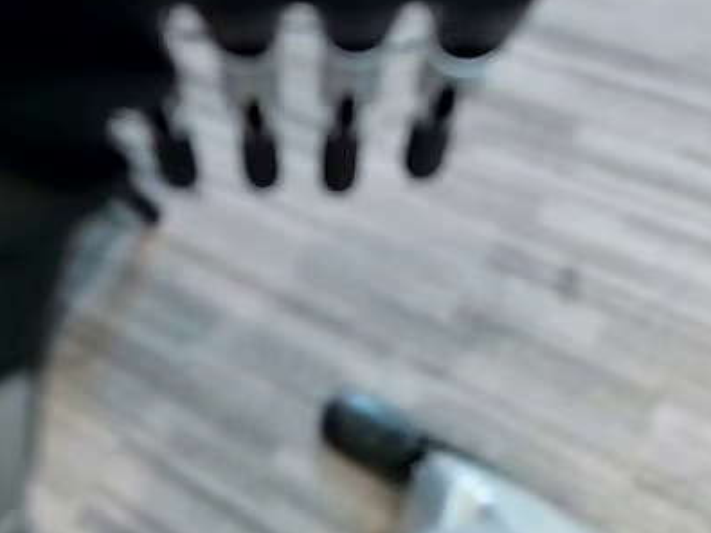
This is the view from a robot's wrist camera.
I need to know which is nearer the camera, the surface at <364, 216> or the surface at <504, 470>. Answer in JSON.
=> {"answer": "surface at <504, 470>"}
Check if the surface at <483, 461> is closer to camera than the surface at <107, 328>. Answer in JSON.
=> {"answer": true}
The surface at <269, 307>: less than 0.3 m from camera? Answer in JSON.
=> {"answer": false}
